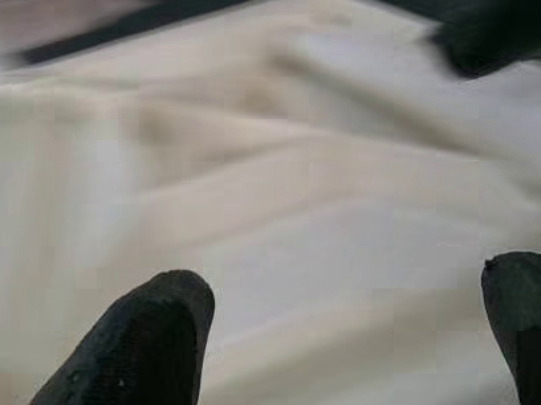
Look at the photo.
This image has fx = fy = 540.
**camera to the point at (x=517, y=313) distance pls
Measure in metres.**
Roughly 0.084 metres.

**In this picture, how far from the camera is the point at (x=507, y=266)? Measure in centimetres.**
About 9.1 centimetres.

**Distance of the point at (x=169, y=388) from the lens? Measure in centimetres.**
Around 7.5 centimetres.

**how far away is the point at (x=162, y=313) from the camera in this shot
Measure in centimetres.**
8.2 centimetres, roughly.

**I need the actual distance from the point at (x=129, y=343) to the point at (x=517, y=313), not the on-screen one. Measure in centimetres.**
I'd say 6.0 centimetres.

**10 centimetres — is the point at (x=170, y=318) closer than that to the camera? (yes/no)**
yes

